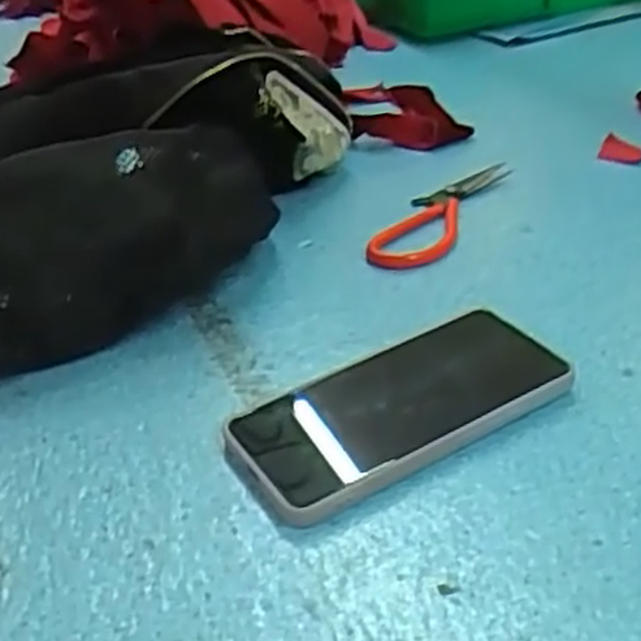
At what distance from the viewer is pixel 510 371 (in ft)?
1.458

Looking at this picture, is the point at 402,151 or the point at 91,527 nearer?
the point at 91,527

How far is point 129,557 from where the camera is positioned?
15.43 inches

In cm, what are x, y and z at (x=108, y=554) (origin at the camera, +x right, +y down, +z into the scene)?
(-8.8, 9.8, 39.4)

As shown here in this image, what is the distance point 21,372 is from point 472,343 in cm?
24.3

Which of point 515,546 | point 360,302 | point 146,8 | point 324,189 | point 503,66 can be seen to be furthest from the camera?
point 503,66

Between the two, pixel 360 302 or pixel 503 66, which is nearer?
pixel 360 302

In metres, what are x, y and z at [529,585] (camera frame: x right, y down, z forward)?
(0.082, 0.103, 0.360)

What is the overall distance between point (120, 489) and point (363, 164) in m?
0.366

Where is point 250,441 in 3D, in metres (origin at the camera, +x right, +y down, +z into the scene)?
(-0.033, 0.056, 0.433)

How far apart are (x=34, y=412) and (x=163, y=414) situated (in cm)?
6.7

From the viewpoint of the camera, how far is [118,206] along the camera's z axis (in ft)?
1.729

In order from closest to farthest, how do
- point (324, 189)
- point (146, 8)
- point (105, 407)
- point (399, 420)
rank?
point (399, 420)
point (105, 407)
point (324, 189)
point (146, 8)

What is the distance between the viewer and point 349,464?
42.1 cm

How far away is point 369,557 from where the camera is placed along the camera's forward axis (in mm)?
379

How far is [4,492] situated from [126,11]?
47.5 cm

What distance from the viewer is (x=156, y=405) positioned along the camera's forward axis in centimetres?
47.7

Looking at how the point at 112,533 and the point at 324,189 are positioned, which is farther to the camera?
the point at 324,189

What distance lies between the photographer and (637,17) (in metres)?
0.940

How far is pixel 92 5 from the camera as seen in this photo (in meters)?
0.804

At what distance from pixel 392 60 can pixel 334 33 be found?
6.3 centimetres

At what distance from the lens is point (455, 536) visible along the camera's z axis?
0.384 meters

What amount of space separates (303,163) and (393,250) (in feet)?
0.329
